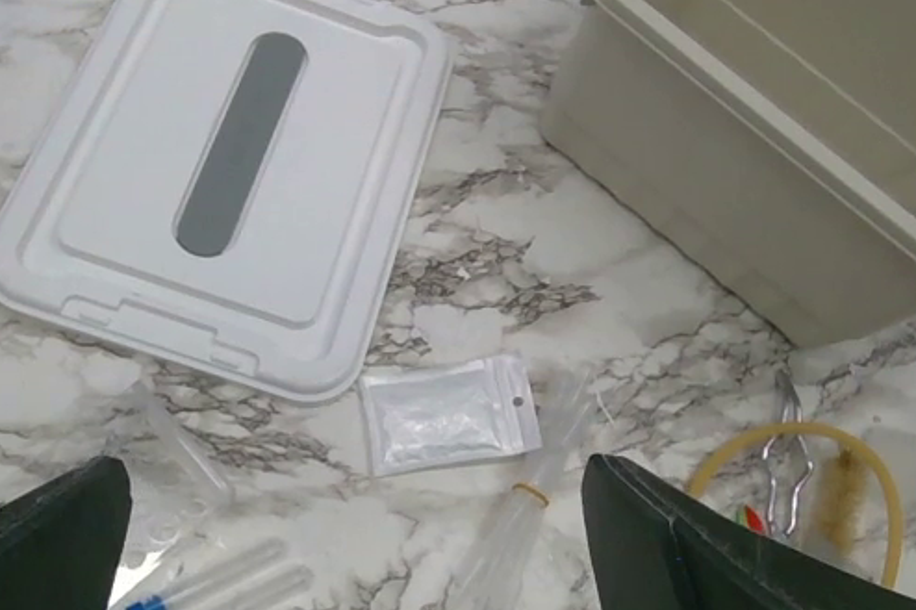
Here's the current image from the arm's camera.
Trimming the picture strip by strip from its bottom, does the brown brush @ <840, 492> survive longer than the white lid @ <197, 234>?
no
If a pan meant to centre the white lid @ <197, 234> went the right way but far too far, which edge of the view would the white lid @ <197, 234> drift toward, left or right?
right
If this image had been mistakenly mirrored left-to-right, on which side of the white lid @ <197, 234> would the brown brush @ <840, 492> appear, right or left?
left
